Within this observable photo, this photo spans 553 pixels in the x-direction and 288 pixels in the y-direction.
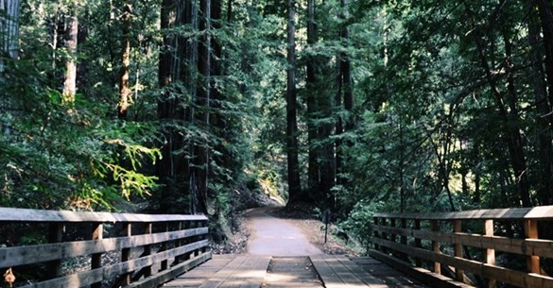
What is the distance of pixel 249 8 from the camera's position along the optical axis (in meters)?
23.6

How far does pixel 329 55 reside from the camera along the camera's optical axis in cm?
2505

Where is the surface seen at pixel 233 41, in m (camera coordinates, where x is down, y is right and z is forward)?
(-2.84, -1.20, 13.88)

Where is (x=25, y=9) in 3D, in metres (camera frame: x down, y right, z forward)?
(-5.22, -9.75, 19.89)

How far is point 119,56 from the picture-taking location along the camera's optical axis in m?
19.4

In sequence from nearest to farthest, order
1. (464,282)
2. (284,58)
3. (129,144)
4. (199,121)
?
(464,282)
(129,144)
(199,121)
(284,58)

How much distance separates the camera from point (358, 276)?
25.7ft

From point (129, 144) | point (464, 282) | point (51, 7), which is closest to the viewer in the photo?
point (464, 282)

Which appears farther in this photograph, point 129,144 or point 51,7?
point 51,7

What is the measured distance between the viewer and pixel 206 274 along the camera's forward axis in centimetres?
801

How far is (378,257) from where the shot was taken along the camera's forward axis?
10362mm

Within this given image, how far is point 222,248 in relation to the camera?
47.5 ft

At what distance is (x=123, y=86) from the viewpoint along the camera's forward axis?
1738cm

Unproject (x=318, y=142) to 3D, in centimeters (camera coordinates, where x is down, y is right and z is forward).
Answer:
(-9, 201, 2385)

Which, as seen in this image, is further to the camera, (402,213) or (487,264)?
(402,213)

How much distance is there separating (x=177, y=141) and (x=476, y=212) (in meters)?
9.06

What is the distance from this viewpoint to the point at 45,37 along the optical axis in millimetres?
18855

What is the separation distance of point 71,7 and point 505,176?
16.0m

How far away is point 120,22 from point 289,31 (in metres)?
10.5

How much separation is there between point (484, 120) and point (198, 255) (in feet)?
20.1

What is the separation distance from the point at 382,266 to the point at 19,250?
717 cm

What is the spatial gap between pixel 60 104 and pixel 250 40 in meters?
13.1

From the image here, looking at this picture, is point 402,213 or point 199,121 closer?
point 402,213
